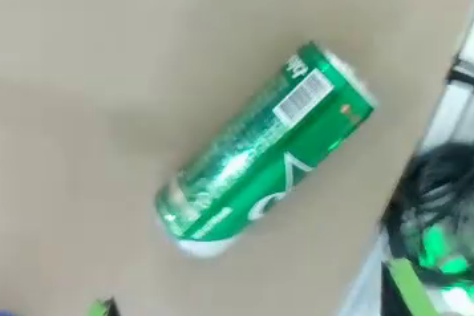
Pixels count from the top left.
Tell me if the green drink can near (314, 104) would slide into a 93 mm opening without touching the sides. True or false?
True.
